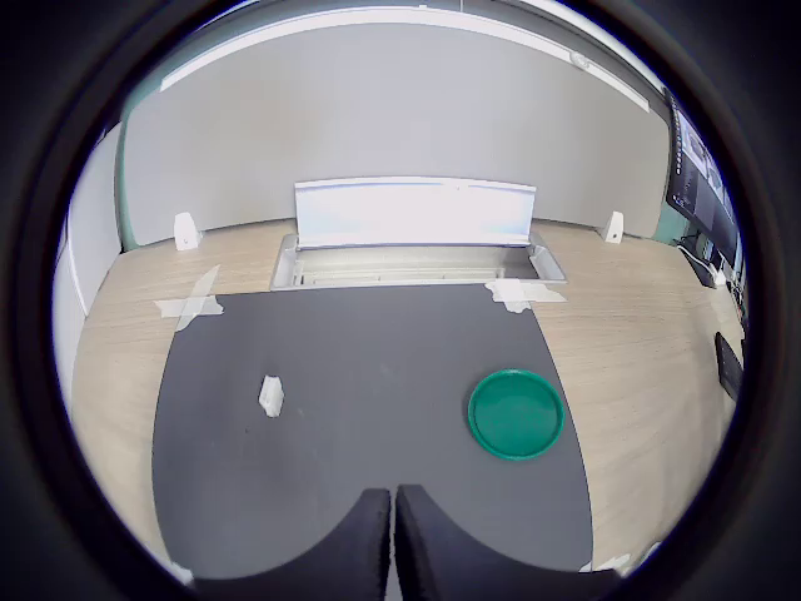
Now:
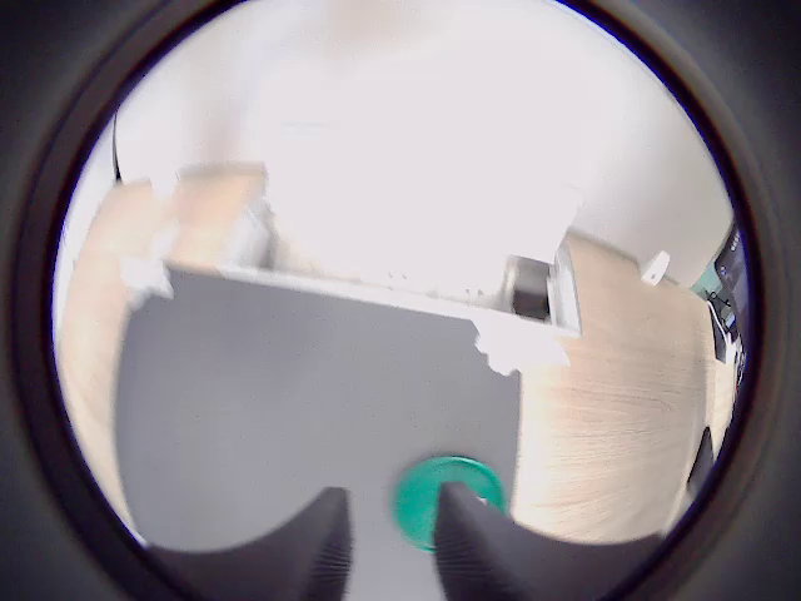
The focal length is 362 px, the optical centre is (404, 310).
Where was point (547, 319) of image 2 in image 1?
[537, 278]
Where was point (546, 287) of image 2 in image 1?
[529, 260]
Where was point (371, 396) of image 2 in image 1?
[423, 343]
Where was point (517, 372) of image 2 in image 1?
[528, 309]
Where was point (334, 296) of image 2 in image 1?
[374, 286]
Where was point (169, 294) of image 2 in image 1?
[218, 311]
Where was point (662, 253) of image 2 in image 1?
[615, 213]
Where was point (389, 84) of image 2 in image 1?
[382, 127]
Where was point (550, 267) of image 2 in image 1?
[527, 247]
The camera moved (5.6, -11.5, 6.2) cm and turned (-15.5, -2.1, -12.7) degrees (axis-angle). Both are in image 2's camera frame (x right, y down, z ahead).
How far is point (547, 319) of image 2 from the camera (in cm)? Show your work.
Match in image 1: (537, 278)
Lens distortion: too large to triangulate
Depth ≈ 31.8 cm
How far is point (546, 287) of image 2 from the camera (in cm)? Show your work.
Match in image 1: (529, 260)
Lens distortion: too large to triangulate
Depth ≈ 34.3 cm
